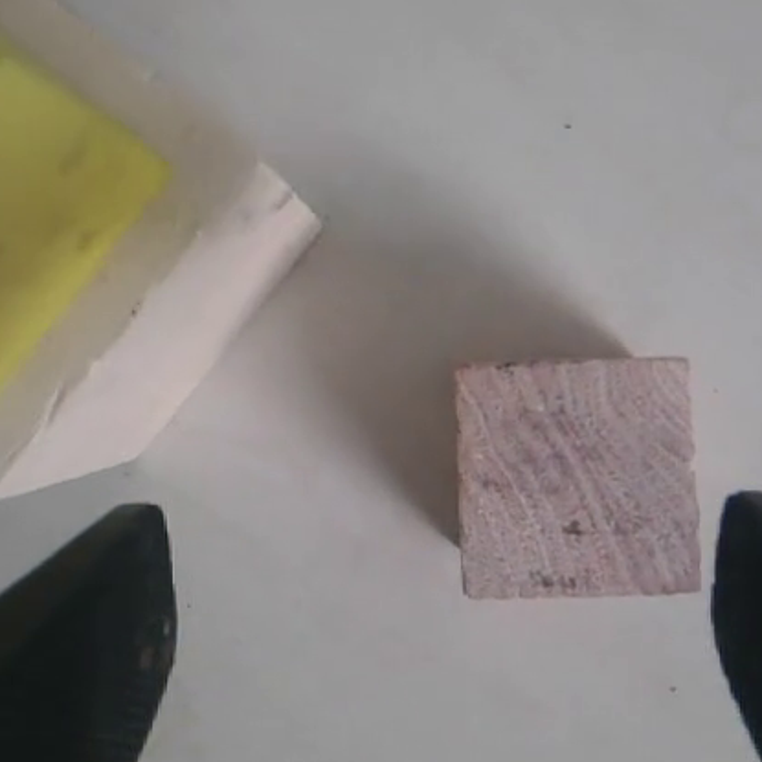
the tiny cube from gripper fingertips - 7.4 cm
